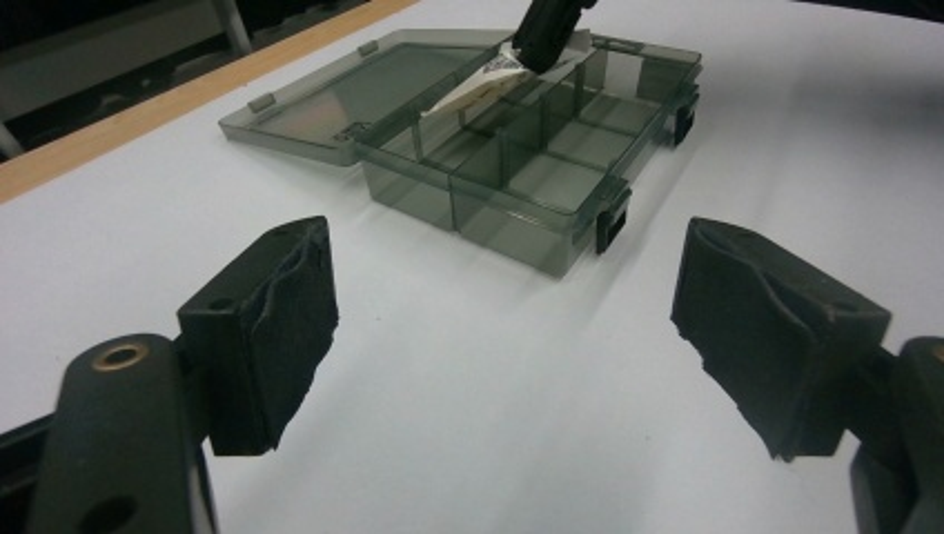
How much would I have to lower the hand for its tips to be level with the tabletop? 10.0 cm
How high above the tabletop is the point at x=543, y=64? 5.5 cm
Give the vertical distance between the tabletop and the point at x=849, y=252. 0.0 cm
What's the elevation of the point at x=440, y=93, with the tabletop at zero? 3.5 cm
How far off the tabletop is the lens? 17.3 cm
